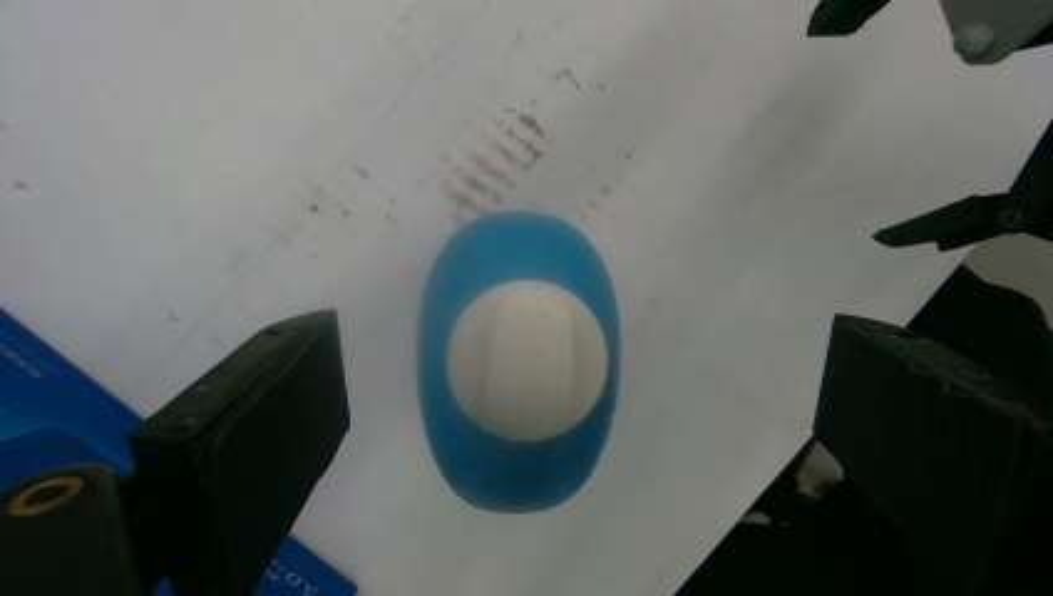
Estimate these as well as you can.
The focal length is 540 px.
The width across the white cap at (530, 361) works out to 3 cm.
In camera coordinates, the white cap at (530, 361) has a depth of 10 cm.
